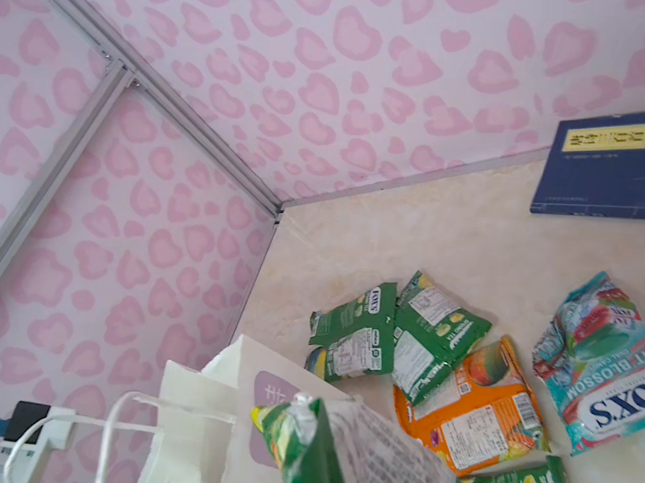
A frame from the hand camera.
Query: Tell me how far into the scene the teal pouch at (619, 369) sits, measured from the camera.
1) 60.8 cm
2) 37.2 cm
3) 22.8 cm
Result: 2)
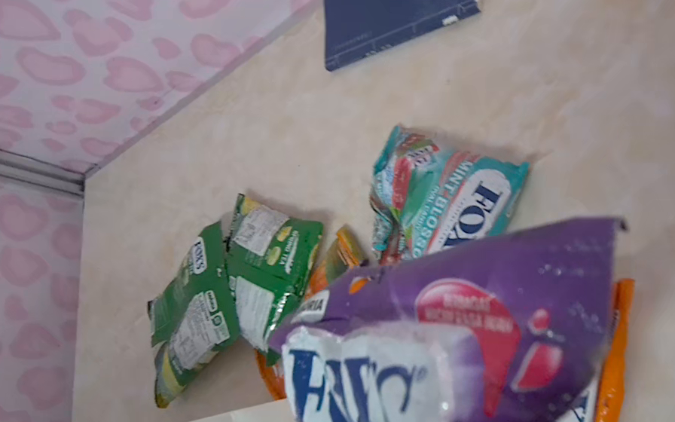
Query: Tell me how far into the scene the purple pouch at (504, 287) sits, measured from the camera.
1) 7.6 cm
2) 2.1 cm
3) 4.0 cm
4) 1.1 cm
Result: 1)
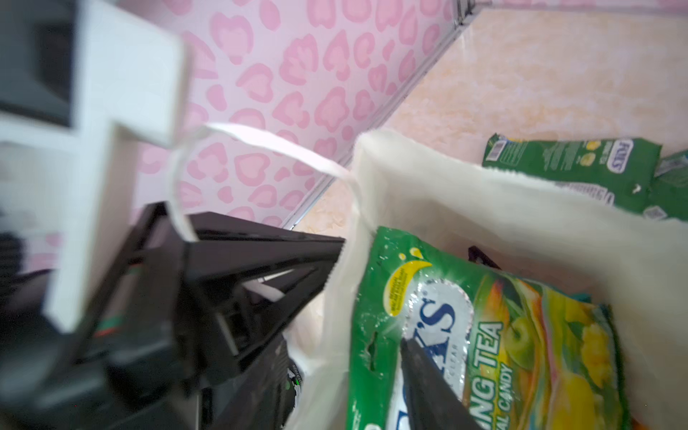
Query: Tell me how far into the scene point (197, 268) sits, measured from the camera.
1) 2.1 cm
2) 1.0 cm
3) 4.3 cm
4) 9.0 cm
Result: 4)
